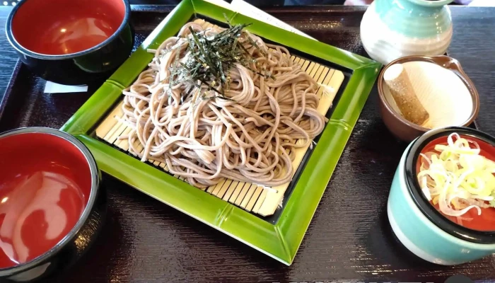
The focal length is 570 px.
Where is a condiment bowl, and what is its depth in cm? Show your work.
Position in the image: (432, 95)
Endpoints: (380, 107), (474, 86)
Size in pixels = sqrt((474 - 380)^2 + (107 - 86)^2) = 96 px
Physical size ≈ 8.0 cm
Depth = focal length * physical size / size in pixels = 570 * 8.0 / 96 = 47.5 cm
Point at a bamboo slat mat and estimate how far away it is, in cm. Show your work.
Position in the image: (230, 187)
Endpoints: (107, 142), (327, 110)
Size in pixels = sqrt((327 - 107)^2 + (142 - 110)^2) = 222 px
Physical size ≈ 18.2 cm
Depth = focal length * physical size / size in pixels = 570 * 18.2 / 222 = 46.7 cm
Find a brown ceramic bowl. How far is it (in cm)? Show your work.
Position in the image: (408, 126)
Endpoints: (382, 119), (465, 74)
Size in pixels = sqrt((465 - 382)^2 + (119 - 74)^2) = 94 px
Physical size ≈ 7.6 cm
Depth = focal length * physical size / size in pixels = 570 * 7.6 / 94 = 46.1 cm
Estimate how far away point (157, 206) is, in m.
0.448
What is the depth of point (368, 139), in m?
0.486
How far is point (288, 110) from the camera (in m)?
0.490
